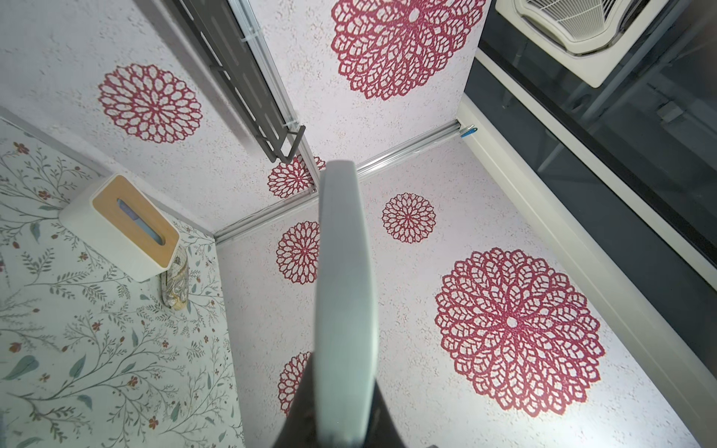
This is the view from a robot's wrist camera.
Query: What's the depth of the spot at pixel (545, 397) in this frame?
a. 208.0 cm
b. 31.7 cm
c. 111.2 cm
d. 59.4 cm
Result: d. 59.4 cm
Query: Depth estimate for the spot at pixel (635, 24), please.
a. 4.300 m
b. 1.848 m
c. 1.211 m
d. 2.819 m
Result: c. 1.211 m
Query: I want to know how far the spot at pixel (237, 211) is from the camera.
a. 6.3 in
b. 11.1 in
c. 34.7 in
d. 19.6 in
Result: c. 34.7 in
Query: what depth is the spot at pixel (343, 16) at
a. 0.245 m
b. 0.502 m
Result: b. 0.502 m
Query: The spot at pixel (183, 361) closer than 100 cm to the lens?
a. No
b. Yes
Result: b. Yes
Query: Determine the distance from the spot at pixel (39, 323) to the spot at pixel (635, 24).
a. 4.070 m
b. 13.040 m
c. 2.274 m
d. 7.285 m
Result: c. 2.274 m
